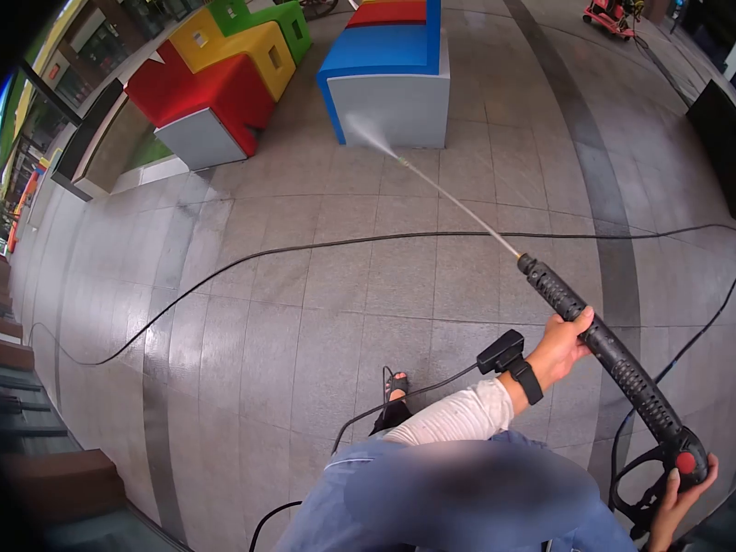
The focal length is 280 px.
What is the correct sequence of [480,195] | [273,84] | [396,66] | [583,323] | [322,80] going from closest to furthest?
[583,323] → [396,66] → [322,80] → [480,195] → [273,84]

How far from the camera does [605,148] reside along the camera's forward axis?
1343 millimetres

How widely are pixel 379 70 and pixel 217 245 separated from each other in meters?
1.311

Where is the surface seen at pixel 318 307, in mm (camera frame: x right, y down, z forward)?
(-232, 147, 1315)

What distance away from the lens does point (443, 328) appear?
1196 mm

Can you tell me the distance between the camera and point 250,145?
1641 millimetres

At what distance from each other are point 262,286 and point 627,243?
2147 millimetres

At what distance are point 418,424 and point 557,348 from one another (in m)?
0.195

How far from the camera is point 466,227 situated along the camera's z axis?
1303mm

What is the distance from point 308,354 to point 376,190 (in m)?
0.885

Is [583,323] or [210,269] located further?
[210,269]

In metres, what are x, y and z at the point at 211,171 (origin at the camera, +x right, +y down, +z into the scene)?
(-1.173, -0.765, 1.765)

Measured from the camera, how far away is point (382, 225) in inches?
54.19

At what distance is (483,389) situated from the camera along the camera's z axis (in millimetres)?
296

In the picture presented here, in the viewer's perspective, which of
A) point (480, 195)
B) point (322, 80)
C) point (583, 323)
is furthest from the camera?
point (480, 195)

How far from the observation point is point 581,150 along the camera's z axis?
1388mm

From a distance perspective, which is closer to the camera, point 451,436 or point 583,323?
point 451,436

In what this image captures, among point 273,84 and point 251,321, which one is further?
point 273,84

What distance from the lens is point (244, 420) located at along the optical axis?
124.5 cm

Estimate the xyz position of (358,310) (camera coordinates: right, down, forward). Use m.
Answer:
(-0.046, 0.158, 1.285)

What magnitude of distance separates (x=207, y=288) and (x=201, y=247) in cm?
31.5

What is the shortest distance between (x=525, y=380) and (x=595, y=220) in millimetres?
1540

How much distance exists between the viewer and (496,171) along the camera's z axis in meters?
1.379
